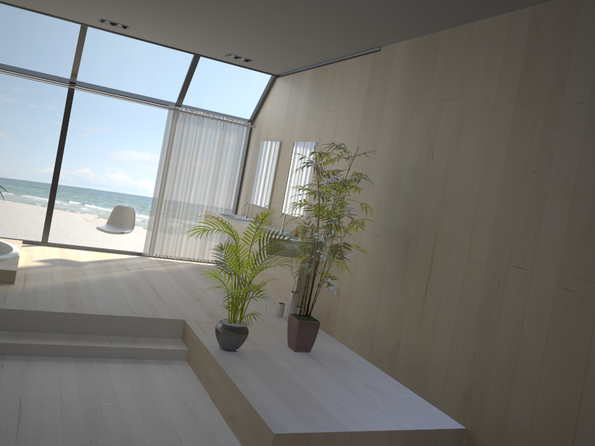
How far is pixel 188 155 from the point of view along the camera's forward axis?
7.62m

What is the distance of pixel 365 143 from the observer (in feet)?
17.0

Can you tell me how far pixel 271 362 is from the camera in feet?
13.8

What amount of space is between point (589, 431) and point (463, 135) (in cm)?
202

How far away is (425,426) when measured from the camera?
355 cm

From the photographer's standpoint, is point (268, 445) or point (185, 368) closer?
point (268, 445)

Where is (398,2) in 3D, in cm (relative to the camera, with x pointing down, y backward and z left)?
(-158, -390, -72)

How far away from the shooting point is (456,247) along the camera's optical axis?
3.93 m

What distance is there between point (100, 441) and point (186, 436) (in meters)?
0.50

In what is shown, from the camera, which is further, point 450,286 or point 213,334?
point 213,334

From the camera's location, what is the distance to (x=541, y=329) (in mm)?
3227

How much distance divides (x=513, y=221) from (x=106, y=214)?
609 inches

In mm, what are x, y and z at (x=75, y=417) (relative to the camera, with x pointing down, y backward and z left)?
(1159, -3388, 1330)

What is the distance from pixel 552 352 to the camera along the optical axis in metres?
3.15

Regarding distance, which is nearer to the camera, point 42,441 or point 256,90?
point 42,441

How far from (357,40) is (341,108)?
0.82m

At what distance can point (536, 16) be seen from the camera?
3.52m

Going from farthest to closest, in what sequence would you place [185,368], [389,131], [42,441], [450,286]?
1. [389,131]
2. [185,368]
3. [450,286]
4. [42,441]

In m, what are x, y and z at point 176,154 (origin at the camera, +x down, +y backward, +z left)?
(-0.94, -7.58, 1.67)

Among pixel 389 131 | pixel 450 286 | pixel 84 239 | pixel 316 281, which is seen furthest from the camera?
pixel 84 239

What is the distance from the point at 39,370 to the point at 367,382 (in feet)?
7.67

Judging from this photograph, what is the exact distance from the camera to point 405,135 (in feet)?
15.2

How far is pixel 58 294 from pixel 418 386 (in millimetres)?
3186
